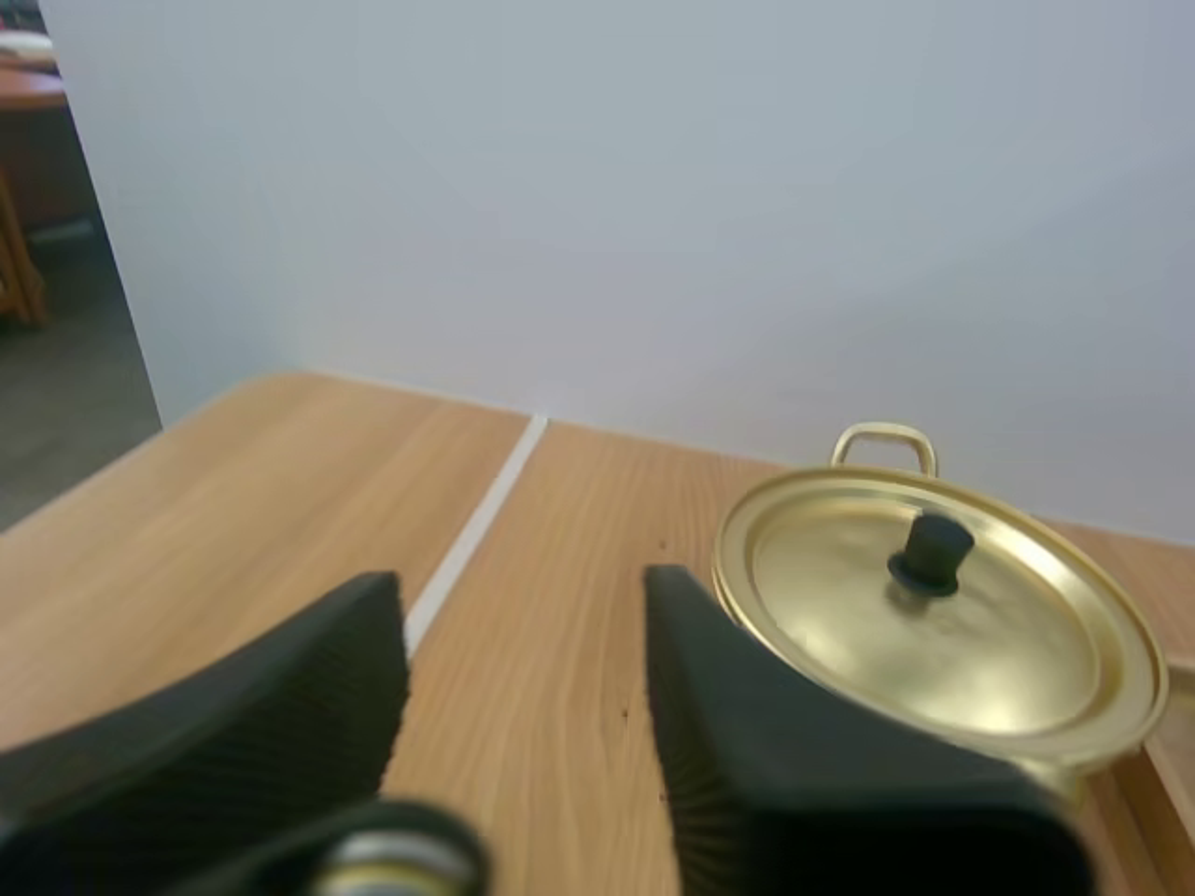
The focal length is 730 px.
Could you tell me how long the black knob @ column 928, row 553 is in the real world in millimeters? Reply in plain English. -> It's 33 mm long.
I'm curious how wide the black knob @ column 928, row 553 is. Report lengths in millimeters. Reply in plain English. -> About 22 mm, judging by the image.
